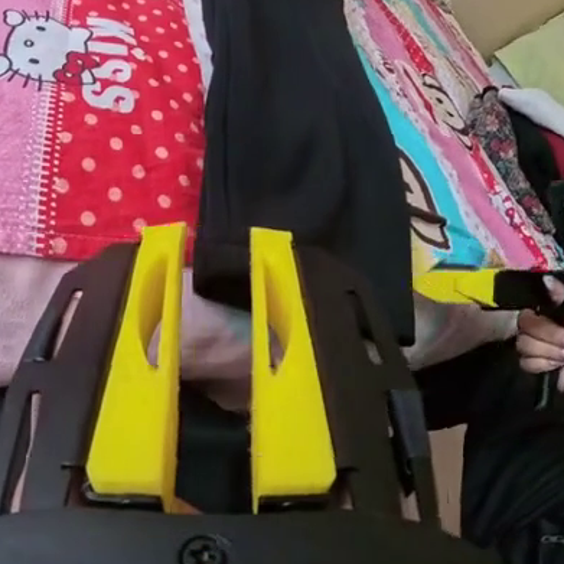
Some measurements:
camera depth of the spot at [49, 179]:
163 mm
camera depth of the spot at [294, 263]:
109 mm
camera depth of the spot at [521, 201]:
753 mm
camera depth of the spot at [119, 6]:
244 mm
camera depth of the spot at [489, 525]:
430 mm
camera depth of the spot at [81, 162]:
176 mm
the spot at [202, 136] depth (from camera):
235 mm
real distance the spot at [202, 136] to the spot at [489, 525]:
536 mm
